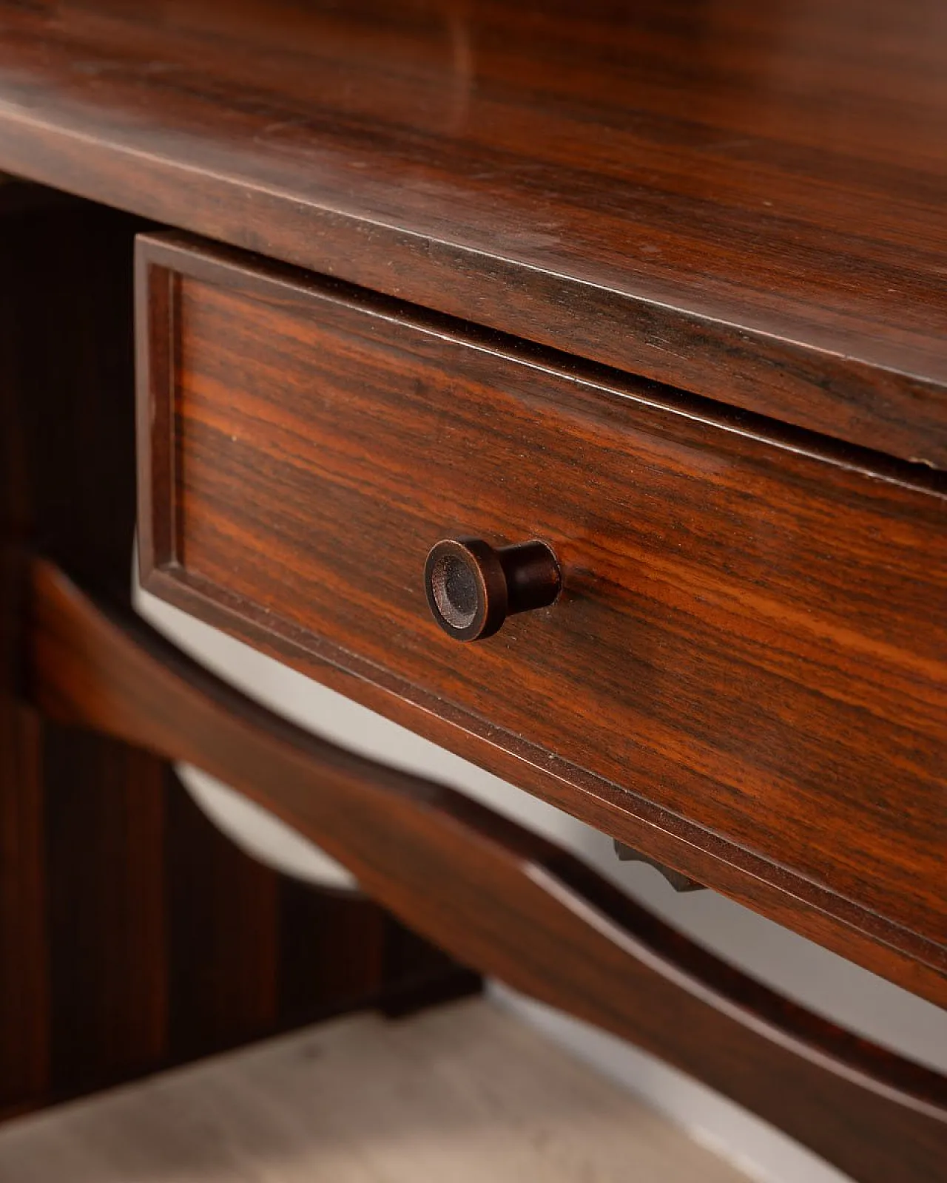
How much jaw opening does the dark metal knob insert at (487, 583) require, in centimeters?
1.9 centimeters
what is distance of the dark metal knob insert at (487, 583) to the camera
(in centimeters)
47.9 centimeters from the camera.
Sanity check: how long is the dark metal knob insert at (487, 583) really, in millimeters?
Estimated 27 millimeters.
